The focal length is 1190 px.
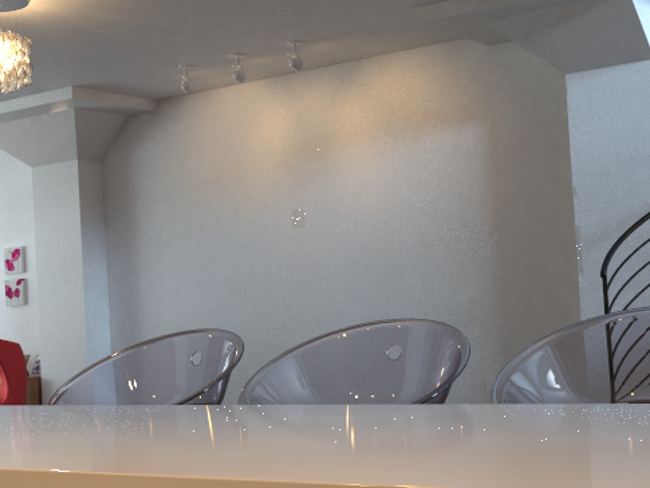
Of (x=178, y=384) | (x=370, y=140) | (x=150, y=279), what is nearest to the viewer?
(x=178, y=384)

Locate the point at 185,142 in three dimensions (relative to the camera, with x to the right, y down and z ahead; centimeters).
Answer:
(-120, -87, 1018)

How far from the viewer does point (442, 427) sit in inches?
68.7

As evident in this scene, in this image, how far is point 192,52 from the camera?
863cm

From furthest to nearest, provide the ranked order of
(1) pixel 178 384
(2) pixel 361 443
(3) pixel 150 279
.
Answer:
(3) pixel 150 279
(1) pixel 178 384
(2) pixel 361 443

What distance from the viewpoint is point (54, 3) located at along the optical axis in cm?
712

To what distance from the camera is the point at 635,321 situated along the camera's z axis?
247 cm

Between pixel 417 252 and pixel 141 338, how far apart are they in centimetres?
290

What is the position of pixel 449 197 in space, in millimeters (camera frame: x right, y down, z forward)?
(911, -337, 8719)

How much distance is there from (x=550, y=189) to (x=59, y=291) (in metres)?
4.64

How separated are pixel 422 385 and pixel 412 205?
245 inches

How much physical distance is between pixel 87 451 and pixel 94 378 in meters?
1.51

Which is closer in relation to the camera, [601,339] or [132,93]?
[601,339]

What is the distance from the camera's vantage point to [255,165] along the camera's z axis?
9751 millimetres

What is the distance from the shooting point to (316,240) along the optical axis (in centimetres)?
938

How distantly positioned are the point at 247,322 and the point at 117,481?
8.39 metres

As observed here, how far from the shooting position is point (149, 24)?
775cm

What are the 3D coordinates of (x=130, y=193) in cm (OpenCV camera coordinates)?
(-173, -45, 1054)

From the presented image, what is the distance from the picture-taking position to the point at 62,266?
10.6 m

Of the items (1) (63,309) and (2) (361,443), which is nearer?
(2) (361,443)

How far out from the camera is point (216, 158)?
999cm

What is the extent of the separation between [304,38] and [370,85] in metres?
0.92

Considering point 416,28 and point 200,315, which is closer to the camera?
point 416,28
